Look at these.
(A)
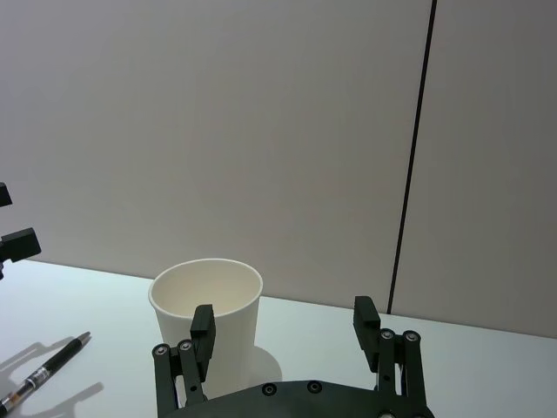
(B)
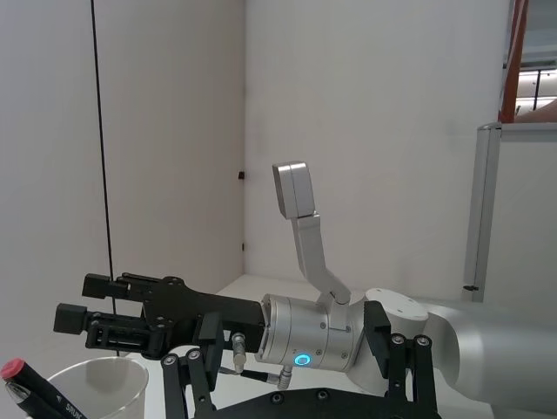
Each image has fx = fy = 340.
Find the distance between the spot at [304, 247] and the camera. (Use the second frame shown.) 28.1 centimeters
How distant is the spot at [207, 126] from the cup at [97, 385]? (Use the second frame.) 50.4 centimeters
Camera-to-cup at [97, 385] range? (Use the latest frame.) 32.3 centimeters
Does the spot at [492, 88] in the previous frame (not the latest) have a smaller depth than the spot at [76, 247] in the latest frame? yes
